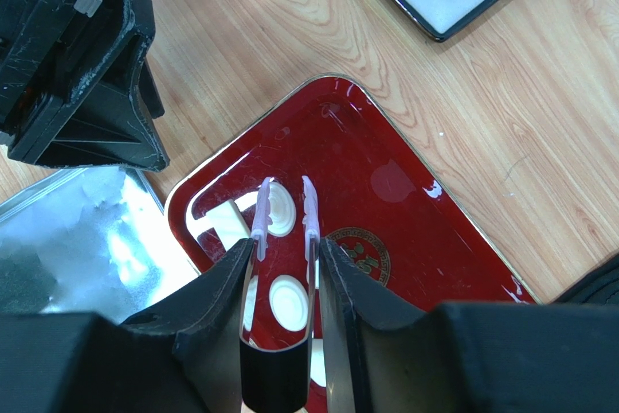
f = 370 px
(1) What forward advance puts the fingertips level with the red tray seen at (404, 207)?
A. 5.1 centimetres
B. 14.1 centimetres
C. 8.5 centimetres
Solution: C
(2) How far does the red tray seen at (404, 207) sit to either side of the jaws?
A. left by 8.6 centimetres
B. right by 8.6 centimetres
Solution: B
